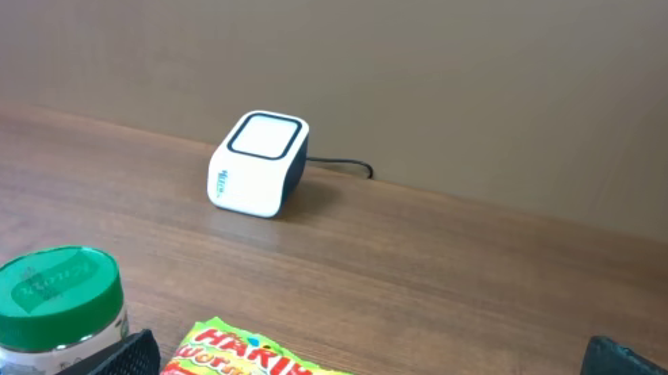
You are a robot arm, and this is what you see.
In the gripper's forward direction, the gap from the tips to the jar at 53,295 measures twelve centimetres.
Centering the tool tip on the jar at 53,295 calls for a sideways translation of seventeen centimetres left.
